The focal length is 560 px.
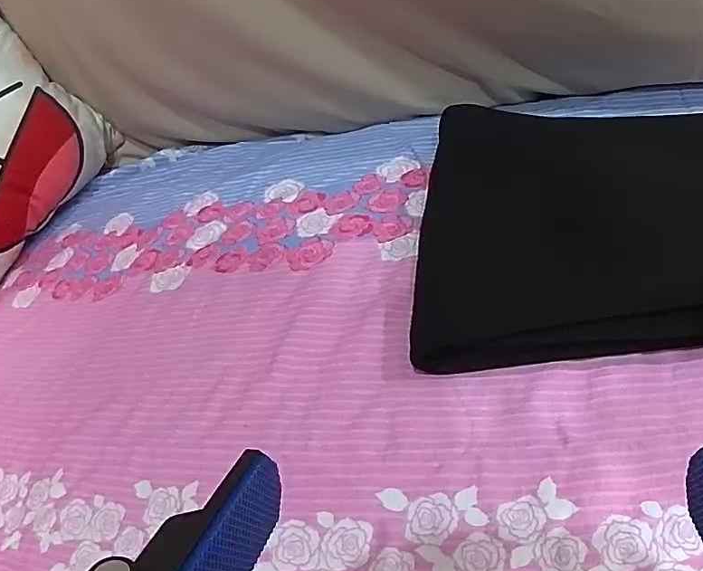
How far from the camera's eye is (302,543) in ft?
0.79

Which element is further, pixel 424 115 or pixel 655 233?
pixel 424 115

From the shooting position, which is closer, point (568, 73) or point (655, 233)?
point (655, 233)

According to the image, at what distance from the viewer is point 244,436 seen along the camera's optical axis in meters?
0.30

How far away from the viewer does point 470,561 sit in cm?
21.1

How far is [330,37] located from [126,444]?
1.204 feet

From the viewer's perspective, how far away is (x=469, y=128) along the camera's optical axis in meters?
0.44

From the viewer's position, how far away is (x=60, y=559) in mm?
268

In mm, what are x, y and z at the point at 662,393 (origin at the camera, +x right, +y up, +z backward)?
(151, -53, -241)

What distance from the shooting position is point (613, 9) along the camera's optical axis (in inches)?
14.57

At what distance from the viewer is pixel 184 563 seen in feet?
0.27

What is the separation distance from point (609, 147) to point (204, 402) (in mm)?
330

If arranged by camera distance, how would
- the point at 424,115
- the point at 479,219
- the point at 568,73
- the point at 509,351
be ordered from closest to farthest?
the point at 509,351 → the point at 479,219 → the point at 568,73 → the point at 424,115

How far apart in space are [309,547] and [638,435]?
0.532ft

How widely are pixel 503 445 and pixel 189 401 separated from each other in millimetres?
195

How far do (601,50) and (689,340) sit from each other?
0.918 feet

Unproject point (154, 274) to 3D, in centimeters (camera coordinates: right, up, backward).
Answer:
(-17.4, 1.0, -46.8)

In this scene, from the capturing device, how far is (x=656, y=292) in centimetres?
27.6

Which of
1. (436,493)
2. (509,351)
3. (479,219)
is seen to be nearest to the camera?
(436,493)

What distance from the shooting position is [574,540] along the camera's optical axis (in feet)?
0.66

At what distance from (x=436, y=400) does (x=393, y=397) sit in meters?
0.02

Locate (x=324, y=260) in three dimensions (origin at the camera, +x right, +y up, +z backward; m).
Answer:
(-0.020, 0.018, -0.411)

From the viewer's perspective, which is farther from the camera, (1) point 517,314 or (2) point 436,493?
(1) point 517,314
